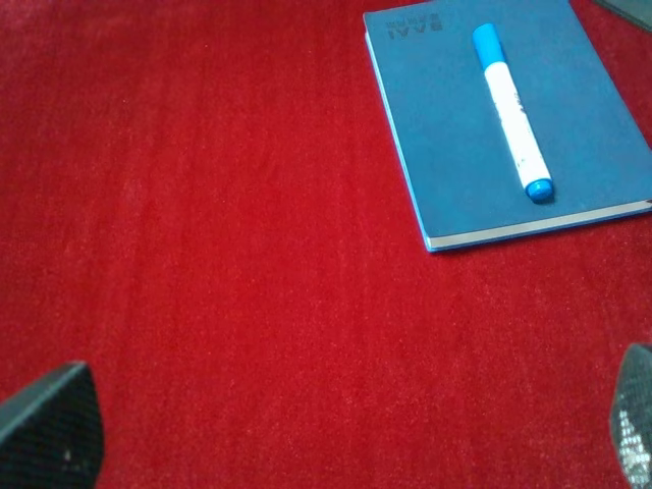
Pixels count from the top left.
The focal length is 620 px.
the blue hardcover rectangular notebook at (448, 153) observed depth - 405 millimeters
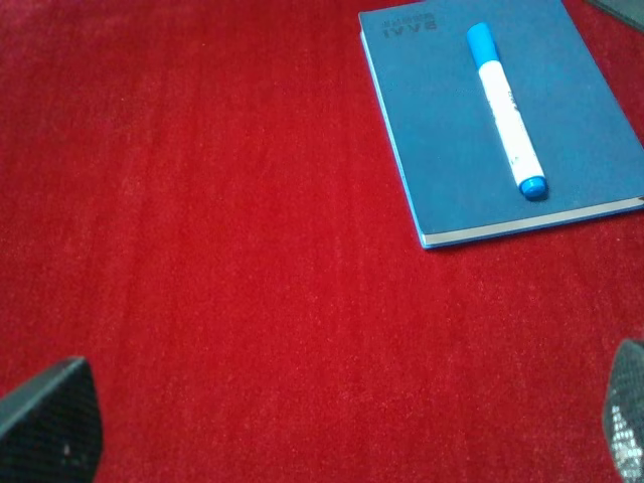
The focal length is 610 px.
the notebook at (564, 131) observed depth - 405 millimeters
